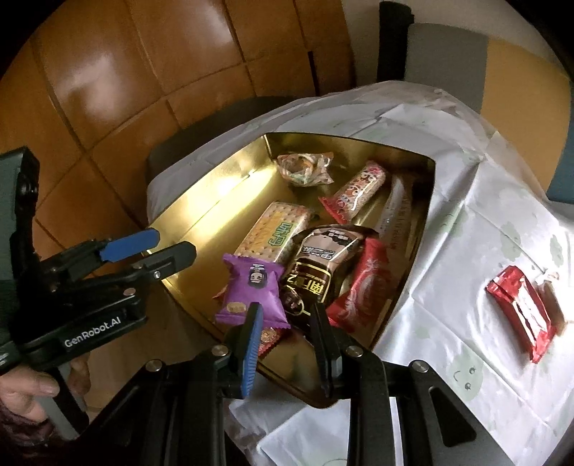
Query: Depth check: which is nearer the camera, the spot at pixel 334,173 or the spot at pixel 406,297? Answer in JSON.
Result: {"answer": "spot at pixel 406,297"}
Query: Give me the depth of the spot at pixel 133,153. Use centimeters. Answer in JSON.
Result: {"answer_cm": 66.8}
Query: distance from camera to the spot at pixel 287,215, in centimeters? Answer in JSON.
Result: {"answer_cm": 23.9}
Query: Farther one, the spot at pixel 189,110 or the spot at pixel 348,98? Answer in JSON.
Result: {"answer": "spot at pixel 189,110"}
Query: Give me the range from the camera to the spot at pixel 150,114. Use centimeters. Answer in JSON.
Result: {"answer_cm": 62.1}
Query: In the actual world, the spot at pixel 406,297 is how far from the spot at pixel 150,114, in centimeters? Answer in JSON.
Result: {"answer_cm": 96.9}
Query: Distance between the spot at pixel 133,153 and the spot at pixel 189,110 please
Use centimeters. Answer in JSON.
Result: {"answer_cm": 29.3}
